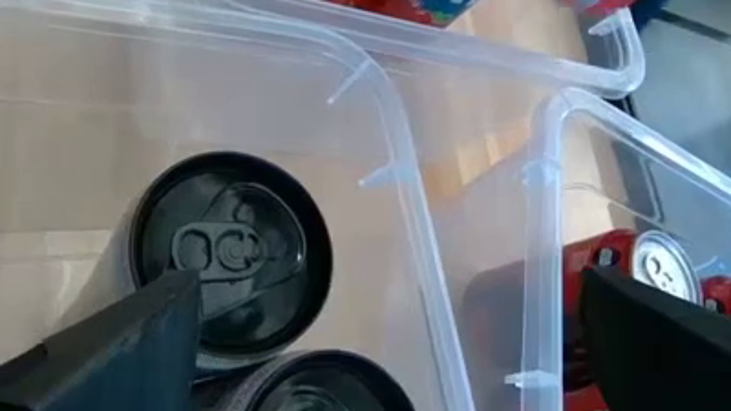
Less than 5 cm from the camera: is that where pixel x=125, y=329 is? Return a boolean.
false
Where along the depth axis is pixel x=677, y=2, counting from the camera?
273.5 cm
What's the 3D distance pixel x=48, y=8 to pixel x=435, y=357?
15.2 cm
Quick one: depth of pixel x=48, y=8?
15.7 cm
